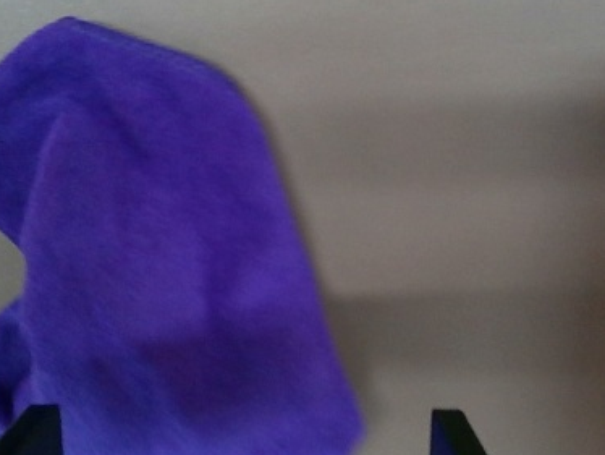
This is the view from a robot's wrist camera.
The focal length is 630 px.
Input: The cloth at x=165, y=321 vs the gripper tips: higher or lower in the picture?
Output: higher
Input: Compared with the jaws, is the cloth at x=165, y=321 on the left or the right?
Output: left
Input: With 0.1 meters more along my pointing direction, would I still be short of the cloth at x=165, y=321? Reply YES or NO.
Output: NO
